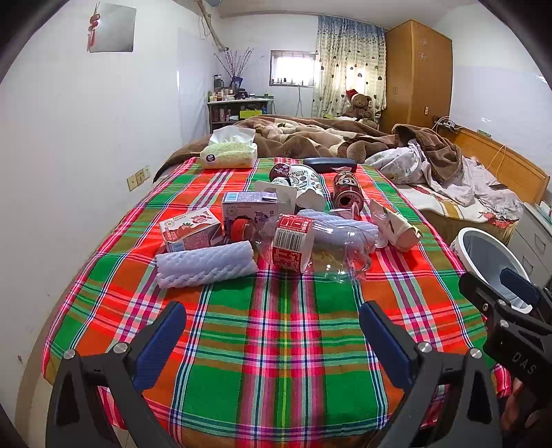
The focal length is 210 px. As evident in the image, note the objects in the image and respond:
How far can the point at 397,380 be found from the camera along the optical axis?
0.198ft

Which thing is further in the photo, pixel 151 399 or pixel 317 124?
pixel 317 124

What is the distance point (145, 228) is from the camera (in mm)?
297

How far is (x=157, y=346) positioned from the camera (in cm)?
7.2

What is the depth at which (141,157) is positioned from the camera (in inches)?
47.03

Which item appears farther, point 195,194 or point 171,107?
point 171,107

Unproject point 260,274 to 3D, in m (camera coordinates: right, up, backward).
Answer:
(-0.015, -0.037, -0.233)

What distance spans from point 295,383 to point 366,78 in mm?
3077

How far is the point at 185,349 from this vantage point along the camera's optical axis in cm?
15.7

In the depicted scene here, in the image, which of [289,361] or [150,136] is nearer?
[289,361]

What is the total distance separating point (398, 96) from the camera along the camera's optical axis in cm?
165.4

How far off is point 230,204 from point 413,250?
0.891 ft

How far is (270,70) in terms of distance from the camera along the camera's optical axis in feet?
6.791

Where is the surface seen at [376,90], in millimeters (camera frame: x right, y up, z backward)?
(1317, 1931, -1966)

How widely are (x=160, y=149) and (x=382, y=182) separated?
160.6cm

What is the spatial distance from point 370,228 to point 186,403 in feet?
0.877

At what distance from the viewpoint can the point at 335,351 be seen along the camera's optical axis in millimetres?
159

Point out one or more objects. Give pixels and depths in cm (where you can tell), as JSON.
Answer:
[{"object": "clear plastic bottle", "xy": [311, 246]}, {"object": "dark case", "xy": [329, 163], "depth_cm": 49.0}, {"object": "tissue pack", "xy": [229, 153], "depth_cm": 48.4}, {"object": "red can", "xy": [347, 193], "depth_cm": 31.5}, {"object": "patterned paper cup", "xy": [306, 186], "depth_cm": 30.0}, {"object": "crumpled cream cup", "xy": [396, 225], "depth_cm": 25.1}]
